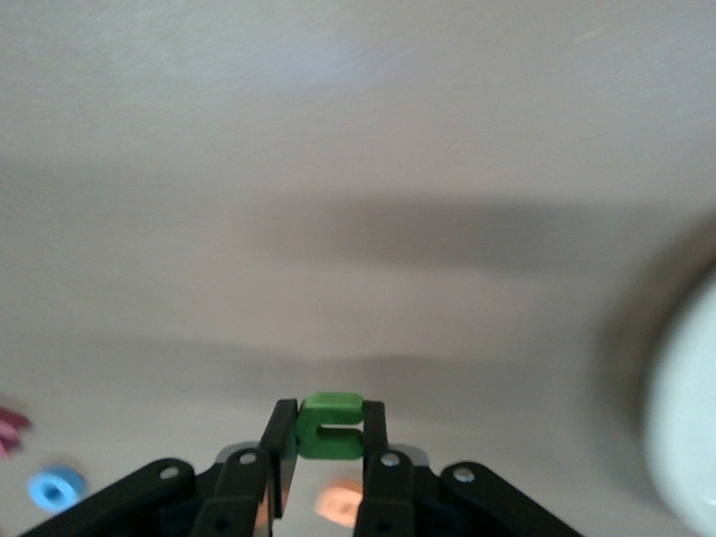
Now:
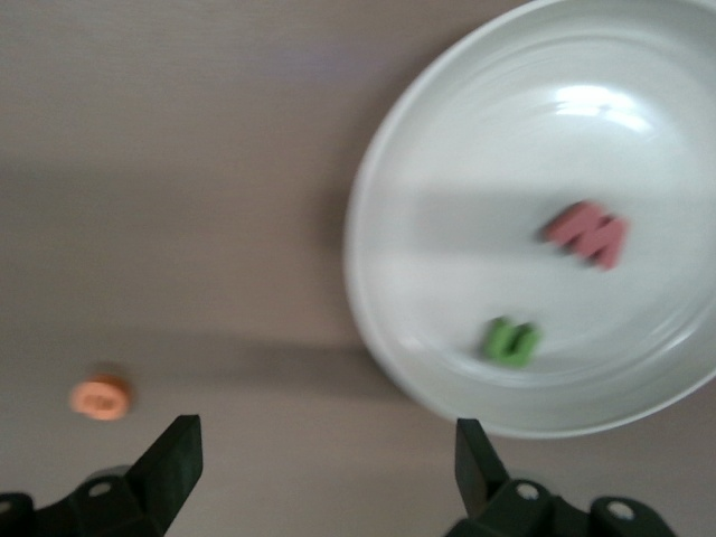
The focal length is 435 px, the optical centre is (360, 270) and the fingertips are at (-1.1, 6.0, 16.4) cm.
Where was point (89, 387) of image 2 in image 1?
[333, 492]
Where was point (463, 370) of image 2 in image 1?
out of view
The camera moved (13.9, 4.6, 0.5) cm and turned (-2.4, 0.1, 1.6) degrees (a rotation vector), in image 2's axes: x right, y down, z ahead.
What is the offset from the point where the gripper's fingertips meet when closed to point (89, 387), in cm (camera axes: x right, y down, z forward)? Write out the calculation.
Match in image 1: (333, 492)
Lens distortion: small
Without the rotation = (333, 492) rotated by (2.4, -0.1, -1.6) degrees = (339, 470)
Parallax in x = 339 - 89 = 250 px
Pixels from centre = 339 - 360 = -21 px
Depth = (focal length * move right - pixels from centre * move ahead) / parallax = (435 * 13.9 - (-21) * 0.5) / 250 = (6046.5 - (-10.5)) / 250 = 6057 / 250 = 24.2 cm
Right of the camera: about -15.3 cm
Down from the camera: about 6.6 cm
From the fingertips = (right, down, depth) - fingertips = (-15.3, 6.6, 24.2) - (-1.1, 6.0, 16.4) = (-14.2, 0.6, 7.8) cm
Is that point where the fingertips would close? no
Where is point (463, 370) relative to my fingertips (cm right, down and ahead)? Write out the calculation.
Match in image 1: out of view, so can't triangulate
Estimated depth: about 22.3 cm
Right of the camera = (x - centre x) * depth / focal length = (463 - 360) * 22.3 / 435 = 5.3 cm
Down from the camera = (y - centre y) * depth / focal length = (370 - 270) * 22.3 / 435 = 5.1 cm
From the fingertips = (right, down, depth) - fingertips = (5.3, 5.1, 22.3) - (-1.1, 6.0, 16.4) = (6.4, -0.9, 5.9) cm
Is that point where the fingertips would close? no
